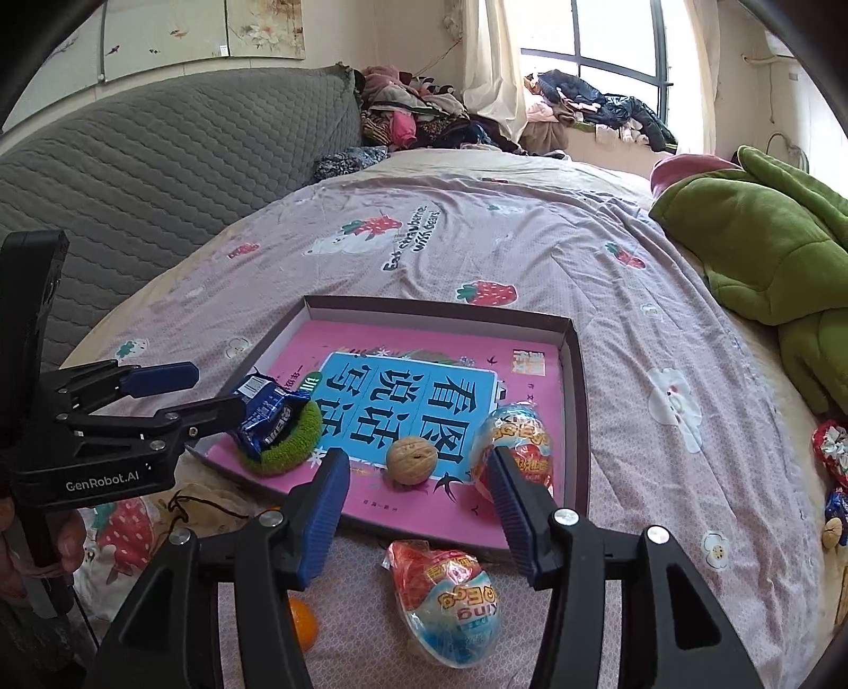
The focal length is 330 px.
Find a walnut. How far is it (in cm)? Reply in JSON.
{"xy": [412, 460], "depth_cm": 20.3}
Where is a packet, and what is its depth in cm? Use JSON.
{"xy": [267, 411], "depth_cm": 22.3}
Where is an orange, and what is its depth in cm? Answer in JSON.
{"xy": [301, 623], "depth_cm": 12.9}
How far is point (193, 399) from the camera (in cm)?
28.9
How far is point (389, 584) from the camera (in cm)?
16.4
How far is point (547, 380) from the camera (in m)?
0.27
